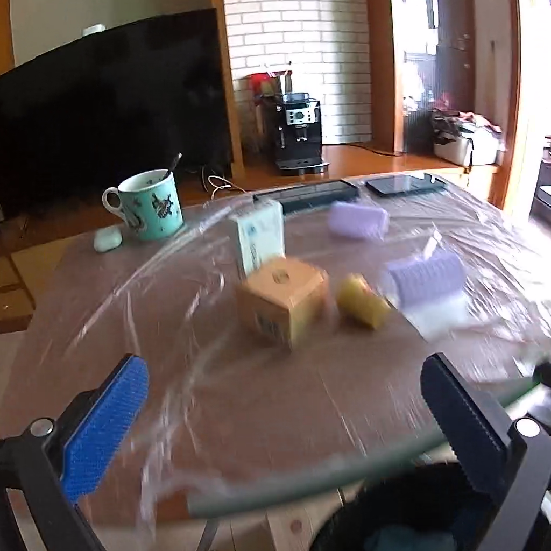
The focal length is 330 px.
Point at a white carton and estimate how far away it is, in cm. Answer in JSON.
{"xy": [259, 238], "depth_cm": 28.8}
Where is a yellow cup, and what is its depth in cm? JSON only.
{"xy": [361, 302], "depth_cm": 27.8}
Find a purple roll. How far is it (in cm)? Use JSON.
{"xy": [429, 278], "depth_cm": 24.9}
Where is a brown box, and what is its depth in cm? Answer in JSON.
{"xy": [283, 308], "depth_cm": 25.0}
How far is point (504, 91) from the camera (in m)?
1.283
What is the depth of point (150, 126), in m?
1.247
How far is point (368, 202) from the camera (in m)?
0.495
